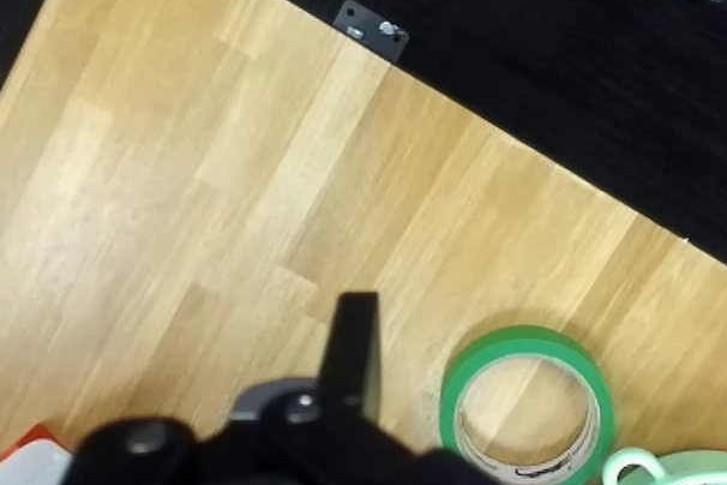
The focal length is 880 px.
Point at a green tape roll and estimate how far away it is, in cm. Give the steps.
Pixel: (548, 479)
Edge pixels: (454, 359), (606, 456)
Span in the image = √((606 − 454)² + (456 − 359)²) = 180 px
Physical span ≈ 10.3 cm
Depth = focal length × physical span / span in the image = 880 × 10.3 / 180 = 50.4 cm
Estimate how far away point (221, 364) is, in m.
0.53
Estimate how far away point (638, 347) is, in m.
0.52
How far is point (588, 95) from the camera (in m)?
1.26
